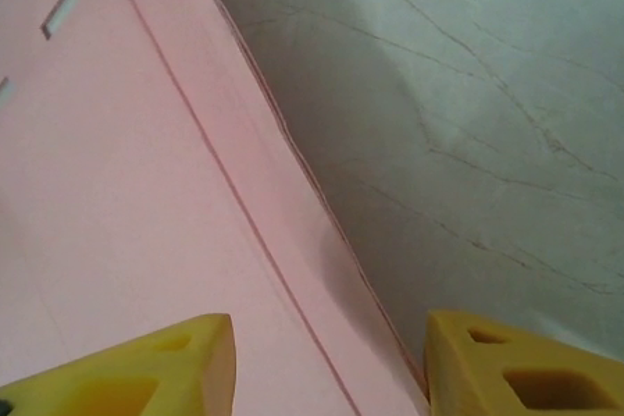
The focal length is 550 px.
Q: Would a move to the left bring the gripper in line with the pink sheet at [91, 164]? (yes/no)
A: yes
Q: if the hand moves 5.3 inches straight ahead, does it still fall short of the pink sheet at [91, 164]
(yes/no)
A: no
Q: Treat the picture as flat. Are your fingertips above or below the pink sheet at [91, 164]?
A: below
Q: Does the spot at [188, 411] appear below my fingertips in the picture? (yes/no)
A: yes
